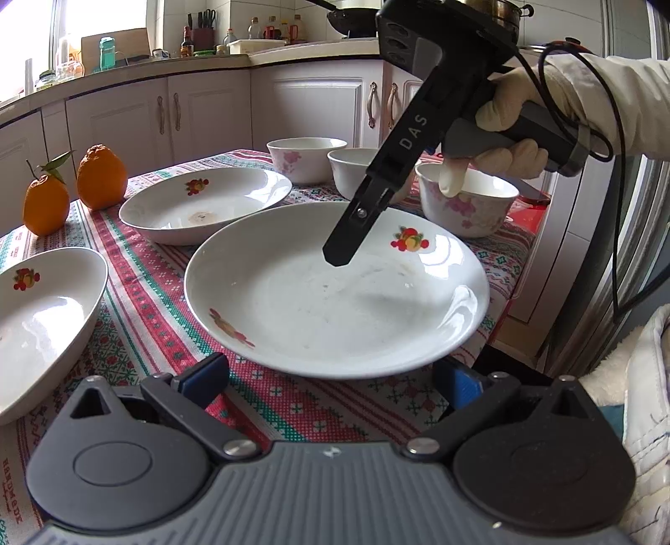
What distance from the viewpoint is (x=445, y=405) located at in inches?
5.47

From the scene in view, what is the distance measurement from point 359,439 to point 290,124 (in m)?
1.157

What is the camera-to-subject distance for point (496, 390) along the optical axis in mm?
84

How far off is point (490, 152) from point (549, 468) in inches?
7.82

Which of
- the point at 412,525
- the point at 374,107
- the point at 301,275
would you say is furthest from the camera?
the point at 374,107

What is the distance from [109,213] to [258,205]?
221mm

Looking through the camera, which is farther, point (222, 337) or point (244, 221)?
point (244, 221)

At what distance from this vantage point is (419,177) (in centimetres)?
27.7

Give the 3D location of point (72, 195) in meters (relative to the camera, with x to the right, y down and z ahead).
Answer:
(-0.850, -0.285, 0.729)

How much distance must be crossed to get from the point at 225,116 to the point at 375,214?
3.935ft

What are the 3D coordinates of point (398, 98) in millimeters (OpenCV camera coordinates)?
(192, -529, 775)

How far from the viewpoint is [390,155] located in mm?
143

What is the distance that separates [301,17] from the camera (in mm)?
1238

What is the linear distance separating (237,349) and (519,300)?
0.922 metres

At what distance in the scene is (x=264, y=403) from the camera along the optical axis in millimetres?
138

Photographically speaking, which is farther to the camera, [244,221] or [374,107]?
[374,107]

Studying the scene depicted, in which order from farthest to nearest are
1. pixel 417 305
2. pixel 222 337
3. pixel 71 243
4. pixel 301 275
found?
pixel 71 243
pixel 301 275
pixel 417 305
pixel 222 337

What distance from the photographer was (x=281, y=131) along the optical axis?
43.64 inches

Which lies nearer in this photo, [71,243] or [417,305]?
[417,305]

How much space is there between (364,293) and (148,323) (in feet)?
0.462

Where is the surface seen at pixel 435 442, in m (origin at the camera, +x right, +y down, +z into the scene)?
(0.024, 0.037, 0.062)

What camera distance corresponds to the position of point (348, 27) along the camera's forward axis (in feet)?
2.826

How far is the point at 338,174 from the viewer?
32.7cm
